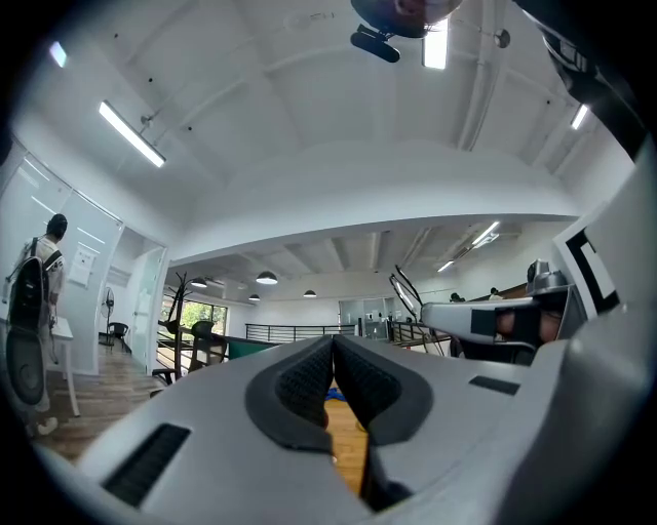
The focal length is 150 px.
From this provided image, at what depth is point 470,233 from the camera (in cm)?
342.9

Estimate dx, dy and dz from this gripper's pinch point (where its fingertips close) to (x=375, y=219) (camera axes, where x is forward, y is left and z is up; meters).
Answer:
(1.357, -0.446, 0.470)

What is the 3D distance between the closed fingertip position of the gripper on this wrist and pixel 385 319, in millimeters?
5949

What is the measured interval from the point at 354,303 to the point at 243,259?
14.100 feet

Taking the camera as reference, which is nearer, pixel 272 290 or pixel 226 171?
pixel 226 171

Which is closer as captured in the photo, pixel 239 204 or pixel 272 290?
pixel 239 204

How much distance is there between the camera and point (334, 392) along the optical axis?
711 millimetres

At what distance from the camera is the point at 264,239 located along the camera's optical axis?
169.0 centimetres

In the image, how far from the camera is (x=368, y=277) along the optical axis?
5.766 meters

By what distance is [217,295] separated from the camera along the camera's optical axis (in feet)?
15.460

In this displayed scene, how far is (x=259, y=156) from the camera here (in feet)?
6.912

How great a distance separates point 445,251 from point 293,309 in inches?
237.48

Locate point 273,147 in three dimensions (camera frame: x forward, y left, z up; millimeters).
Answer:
(2013, 877, 1805)

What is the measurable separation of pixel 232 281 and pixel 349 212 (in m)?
5.227

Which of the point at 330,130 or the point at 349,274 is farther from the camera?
the point at 349,274

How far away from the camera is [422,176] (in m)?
1.540

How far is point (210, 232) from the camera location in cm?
202.7

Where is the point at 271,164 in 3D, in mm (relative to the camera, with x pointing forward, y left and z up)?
(2212, 957, 1611)

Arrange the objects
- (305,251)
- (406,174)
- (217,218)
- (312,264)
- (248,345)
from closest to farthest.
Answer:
(248,345) < (406,174) < (217,218) < (305,251) < (312,264)

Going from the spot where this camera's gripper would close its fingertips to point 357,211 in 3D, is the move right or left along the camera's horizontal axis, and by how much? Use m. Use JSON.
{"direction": "right", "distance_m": 0.286}

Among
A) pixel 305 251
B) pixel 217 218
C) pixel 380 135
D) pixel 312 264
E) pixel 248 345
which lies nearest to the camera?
pixel 248 345

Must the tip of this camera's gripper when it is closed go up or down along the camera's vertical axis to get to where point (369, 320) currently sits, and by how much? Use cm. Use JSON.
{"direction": "down", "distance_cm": 212.8}

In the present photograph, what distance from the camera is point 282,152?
211.3 centimetres

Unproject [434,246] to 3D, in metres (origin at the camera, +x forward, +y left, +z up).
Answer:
(4.398, -3.395, 0.489)

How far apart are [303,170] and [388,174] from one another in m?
1.156

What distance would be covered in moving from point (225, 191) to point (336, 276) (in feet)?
15.189

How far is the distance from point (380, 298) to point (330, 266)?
7.501ft
